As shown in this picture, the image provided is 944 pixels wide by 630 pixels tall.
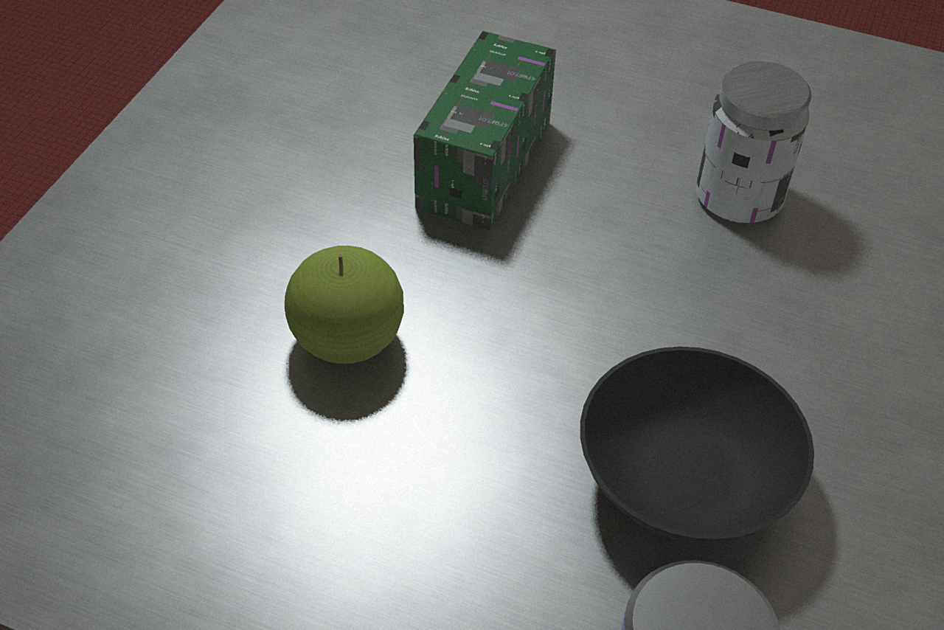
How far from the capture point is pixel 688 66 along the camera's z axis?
103.0 cm

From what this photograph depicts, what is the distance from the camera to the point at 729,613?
66.0 cm

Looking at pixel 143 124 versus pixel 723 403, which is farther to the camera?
pixel 143 124

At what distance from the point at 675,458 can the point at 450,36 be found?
46.4 centimetres

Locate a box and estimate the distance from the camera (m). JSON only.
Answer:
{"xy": [483, 130], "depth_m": 0.859}

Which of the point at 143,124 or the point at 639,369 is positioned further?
the point at 143,124

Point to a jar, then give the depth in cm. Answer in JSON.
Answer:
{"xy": [753, 142], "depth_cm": 84.2}

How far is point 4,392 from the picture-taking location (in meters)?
0.791

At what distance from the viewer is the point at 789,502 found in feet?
2.315

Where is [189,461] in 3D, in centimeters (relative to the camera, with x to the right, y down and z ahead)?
(-17.7, 9.2, 75.9)

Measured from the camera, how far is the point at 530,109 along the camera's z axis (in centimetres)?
90.3

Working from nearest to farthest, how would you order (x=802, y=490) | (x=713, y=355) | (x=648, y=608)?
(x=648, y=608)
(x=802, y=490)
(x=713, y=355)

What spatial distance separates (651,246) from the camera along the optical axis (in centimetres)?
89.0

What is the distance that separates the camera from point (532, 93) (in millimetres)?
892

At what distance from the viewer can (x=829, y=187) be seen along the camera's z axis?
3.070 ft

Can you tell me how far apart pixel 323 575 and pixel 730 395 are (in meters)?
0.280

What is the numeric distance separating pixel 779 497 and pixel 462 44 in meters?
0.507

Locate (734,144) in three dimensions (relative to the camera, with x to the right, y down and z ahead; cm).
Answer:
(18.5, -12.0, 85.2)

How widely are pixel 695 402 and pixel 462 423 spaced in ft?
0.496
